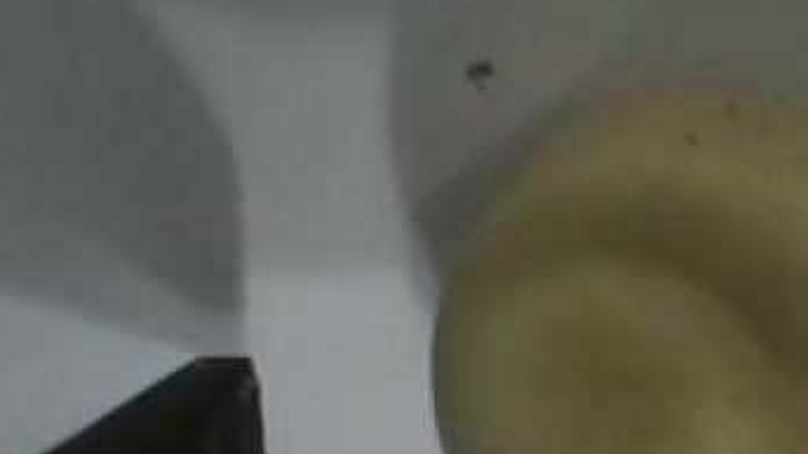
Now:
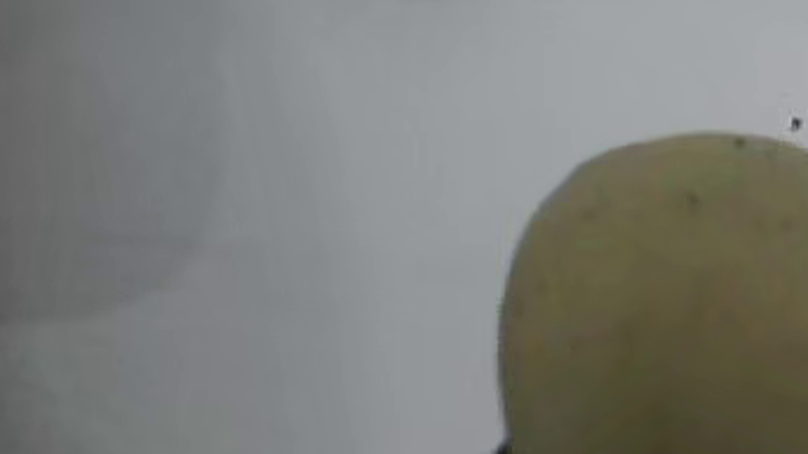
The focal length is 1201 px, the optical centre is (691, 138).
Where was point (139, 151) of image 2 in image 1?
out of view
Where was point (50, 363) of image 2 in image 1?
out of view
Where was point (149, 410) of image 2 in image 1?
out of view
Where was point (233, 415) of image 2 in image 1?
out of view
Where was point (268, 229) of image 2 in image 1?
out of view
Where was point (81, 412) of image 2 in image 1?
out of view
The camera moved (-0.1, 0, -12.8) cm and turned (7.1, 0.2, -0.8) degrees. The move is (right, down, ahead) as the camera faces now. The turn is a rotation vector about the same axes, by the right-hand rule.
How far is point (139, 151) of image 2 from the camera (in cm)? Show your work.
Match in image 1: out of view, so can't triangulate
Estimated depth ≈ 24.0 cm
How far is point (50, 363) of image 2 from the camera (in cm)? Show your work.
Match in image 1: out of view, so can't triangulate
Estimated depth ≈ 25.0 cm
